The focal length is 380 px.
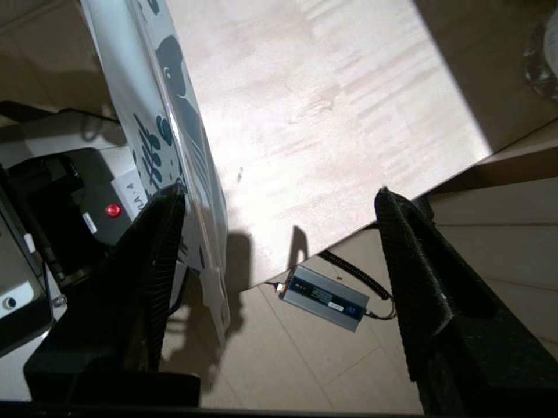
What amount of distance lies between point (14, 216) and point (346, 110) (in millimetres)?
358

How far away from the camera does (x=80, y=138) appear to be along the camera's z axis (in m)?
0.710

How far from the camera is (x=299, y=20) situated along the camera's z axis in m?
0.257

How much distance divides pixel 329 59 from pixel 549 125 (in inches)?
6.56

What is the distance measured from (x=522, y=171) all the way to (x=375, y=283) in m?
0.856

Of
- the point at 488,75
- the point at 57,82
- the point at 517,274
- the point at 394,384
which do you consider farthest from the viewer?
the point at 394,384

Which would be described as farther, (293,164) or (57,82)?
(57,82)

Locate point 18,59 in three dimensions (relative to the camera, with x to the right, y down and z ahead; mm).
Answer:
(-699, -402, 942)

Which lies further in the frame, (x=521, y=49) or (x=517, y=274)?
(x=517, y=274)

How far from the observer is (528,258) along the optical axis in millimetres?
635

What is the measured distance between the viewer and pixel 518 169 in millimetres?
245

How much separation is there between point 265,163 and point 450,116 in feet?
0.454

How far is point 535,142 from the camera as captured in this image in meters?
0.252

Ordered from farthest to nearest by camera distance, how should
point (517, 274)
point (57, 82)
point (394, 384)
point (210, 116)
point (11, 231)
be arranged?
1. point (394, 384)
2. point (57, 82)
3. point (517, 274)
4. point (11, 231)
5. point (210, 116)

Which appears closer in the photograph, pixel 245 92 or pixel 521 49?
pixel 245 92

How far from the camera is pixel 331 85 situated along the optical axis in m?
0.259

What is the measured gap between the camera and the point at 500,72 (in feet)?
0.932

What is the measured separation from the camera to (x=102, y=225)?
2.342ft

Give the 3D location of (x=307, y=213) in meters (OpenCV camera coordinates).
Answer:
(0.018, 0.003, 0.252)

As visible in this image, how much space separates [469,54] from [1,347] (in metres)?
0.467

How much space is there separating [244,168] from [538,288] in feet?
2.076

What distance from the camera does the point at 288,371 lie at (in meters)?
1.049

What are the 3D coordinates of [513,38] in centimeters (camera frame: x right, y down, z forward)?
(17.2, -12.6, 28.8)
